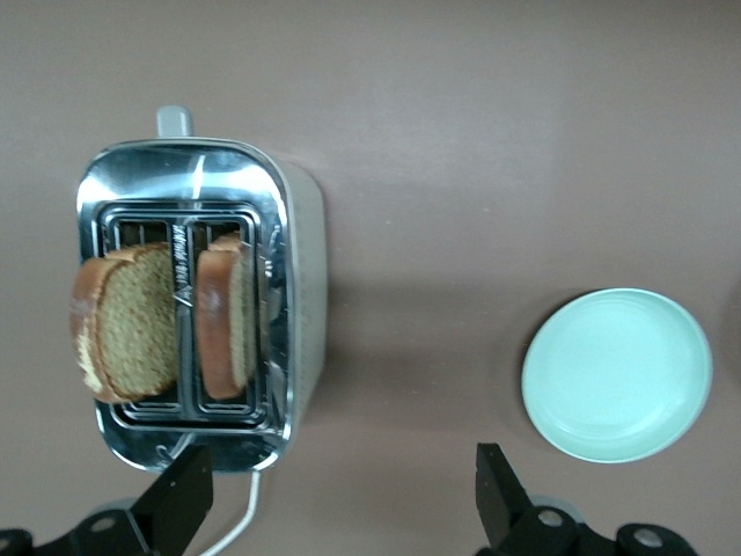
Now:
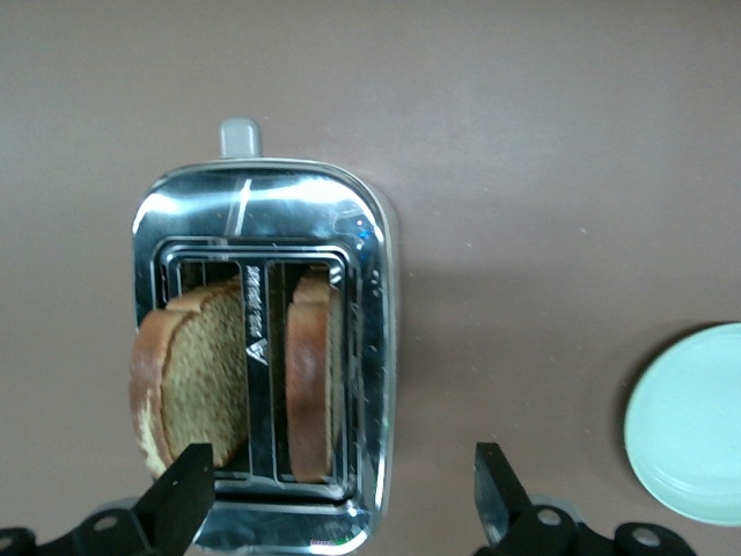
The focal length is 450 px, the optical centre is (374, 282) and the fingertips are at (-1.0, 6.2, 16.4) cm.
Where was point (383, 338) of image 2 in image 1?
[286, 283]
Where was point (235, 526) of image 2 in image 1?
[165, 444]
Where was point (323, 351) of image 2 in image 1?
[227, 287]
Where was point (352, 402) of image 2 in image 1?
[263, 340]
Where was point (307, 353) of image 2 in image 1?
[213, 287]
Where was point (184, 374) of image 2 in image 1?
[118, 310]
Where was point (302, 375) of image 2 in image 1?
[210, 305]
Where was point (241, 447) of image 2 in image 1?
[173, 382]
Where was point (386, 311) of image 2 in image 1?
[290, 262]
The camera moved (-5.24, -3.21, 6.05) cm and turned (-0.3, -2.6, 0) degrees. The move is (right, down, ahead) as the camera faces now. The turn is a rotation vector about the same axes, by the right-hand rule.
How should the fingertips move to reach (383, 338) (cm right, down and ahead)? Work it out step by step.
In image 1: (286, 283)
Lens distortion: small
Corrected for the turn = (286, 283) rotated by (0.3, 2.6, 0) degrees = (307, 281)
Parallax in x = 307 - 383 = -76 px
Pixels from centre = 307 - 374 = -67 px
Depth = (focal length · move right - pixels from centre · move ahead) / parallax = (450 · (-5.24) - (-67) · 6.05) / (-76) = (-2358 - (-405.35)) / (-76) = -1952.65 / (-76) = 25.7 cm
Right of the camera = (x - centre x) · depth / focal length = (383 - 374) · 25.7 / 450 = 0.5 cm
Down from the camera = (y - centre y) · depth / focal length = (338 - 282) · 25.7 / 450 = 3.2 cm
From the fingertips = (right, down, depth) - fingertips = (0.5, 3.2, 25.7) - (-1.0, 6.2, 16.4) = (1.5, -3.0, 9.3) cm
If I closed now, would that point be between the fingertips? no
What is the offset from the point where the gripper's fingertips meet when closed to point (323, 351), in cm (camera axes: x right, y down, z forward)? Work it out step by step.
In image 1: (227, 287)
Lens distortion: small
Corrected for the turn = (227, 287) rotated by (0.3, 2.6, 0) degrees = (249, 285)
Parallax in x = 249 - 323 = -74 px
Pixels from centre = 249 - 374 = -125 px
Depth = (focal length · move right - pixels from centre · move ahead) / parallax = (450 · (-5.24) - (-125) · 6.05) / (-74) = (-2358 - (-756.25)) / (-74) = -1601.75 / (-74) = 21.6 cm
Right of the camera = (x - centre x) · depth / focal length = (323 - 374) · 21.6 / 450 = -2.4 cm
Down from the camera = (y - centre y) · depth / focal length = (351 - 282) · 21.6 / 450 = 3.3 cm
From the fingertips = (right, down, depth) - fingertips = (-2.4, 3.3, 21.6) - (-1.0, 6.2, 16.4) = (-1.4, -2.9, 5.2) cm
If I closed now, would that point be between the fingertips? no
